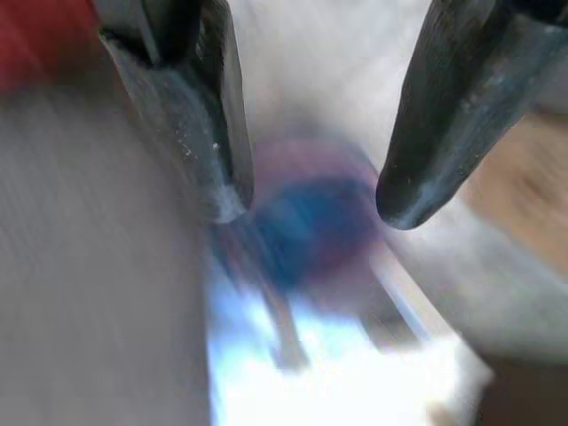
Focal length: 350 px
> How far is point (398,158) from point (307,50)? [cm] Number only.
62.4
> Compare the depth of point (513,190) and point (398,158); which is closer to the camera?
point (398,158)
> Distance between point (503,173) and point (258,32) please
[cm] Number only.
61.7
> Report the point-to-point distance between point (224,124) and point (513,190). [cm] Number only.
88.6
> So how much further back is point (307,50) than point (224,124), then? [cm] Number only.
57.3
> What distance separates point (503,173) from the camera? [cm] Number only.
79.3
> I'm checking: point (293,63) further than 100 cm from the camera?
No
